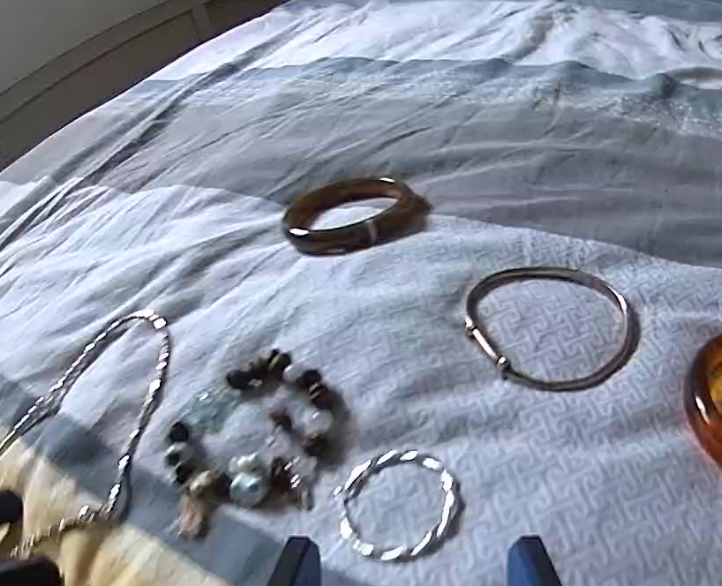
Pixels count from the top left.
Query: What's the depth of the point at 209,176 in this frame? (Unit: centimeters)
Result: Roughly 38.7 cm from the viewpoint.
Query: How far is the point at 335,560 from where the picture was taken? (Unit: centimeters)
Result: It's roughly 15.2 cm from the lens.
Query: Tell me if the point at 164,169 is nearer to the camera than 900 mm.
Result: yep
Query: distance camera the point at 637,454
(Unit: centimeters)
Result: 15.3 cm.
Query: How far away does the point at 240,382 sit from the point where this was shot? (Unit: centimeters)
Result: 21.5 cm.
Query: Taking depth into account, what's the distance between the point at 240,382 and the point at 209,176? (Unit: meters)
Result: Roughly 0.221 m.
